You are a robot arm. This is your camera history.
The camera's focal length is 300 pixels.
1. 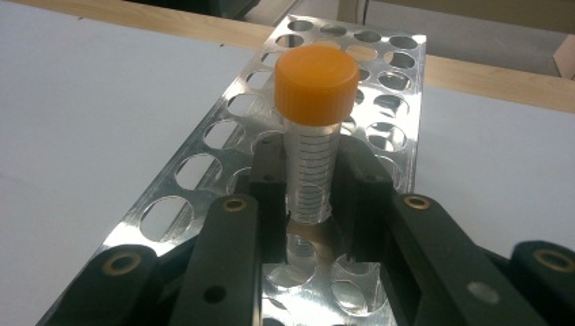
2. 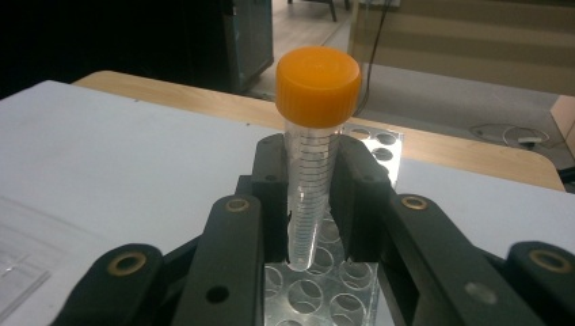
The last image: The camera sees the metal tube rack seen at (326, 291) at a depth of 162 mm.
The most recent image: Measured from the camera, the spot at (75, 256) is 262 mm away.
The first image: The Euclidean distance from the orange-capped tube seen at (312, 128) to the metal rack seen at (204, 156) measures 76 mm.
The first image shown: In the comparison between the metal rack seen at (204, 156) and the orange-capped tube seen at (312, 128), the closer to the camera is the orange-capped tube.
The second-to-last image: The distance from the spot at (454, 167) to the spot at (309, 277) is 189 mm.
